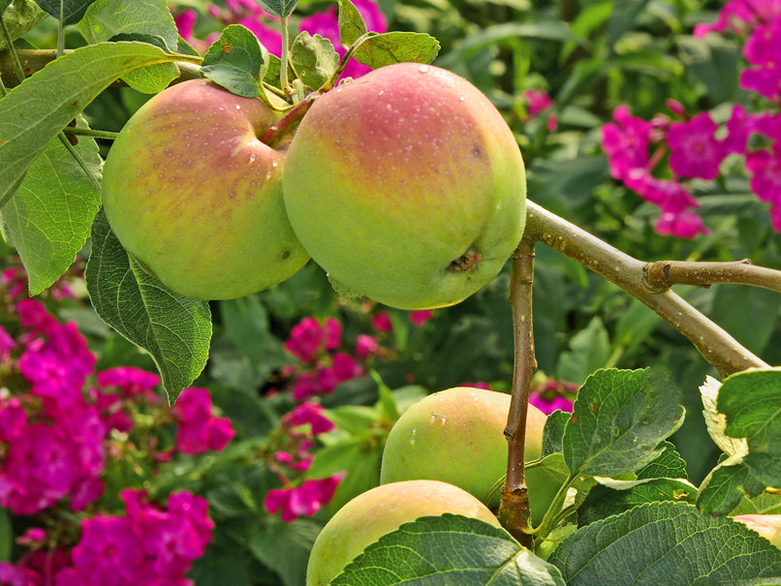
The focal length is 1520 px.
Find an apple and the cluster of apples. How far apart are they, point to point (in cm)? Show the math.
Apple: at (407, 186), depth ≈ 44.1 cm
Cluster of apples: at (322, 189), depth ≈ 44.2 cm
Gap in the image plane ≈ 2.5 cm
Depth gap = 44.2 − 44.1 = 0.1 cm
Total distance = √(gap in the image plane² + depth gap²) = √(2.5² + 0.1²) = 2.5 cm
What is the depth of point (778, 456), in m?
0.433
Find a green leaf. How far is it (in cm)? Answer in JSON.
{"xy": [659, 570], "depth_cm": 45.8}
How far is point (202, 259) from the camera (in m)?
0.470
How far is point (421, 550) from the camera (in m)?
0.441
